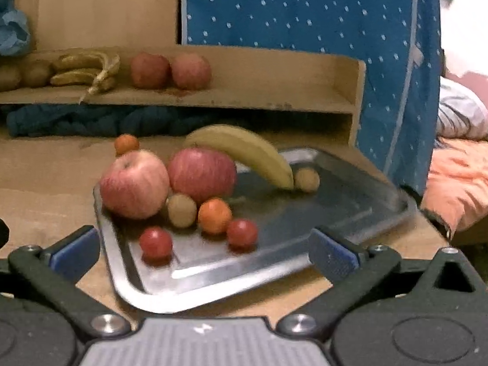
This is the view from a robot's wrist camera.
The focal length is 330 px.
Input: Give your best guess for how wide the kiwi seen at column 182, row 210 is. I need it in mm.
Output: about 27 millimetres
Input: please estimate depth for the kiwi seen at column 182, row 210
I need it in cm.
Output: about 27.9 centimetres
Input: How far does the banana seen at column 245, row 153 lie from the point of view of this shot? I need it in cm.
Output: about 33.4 centimetres
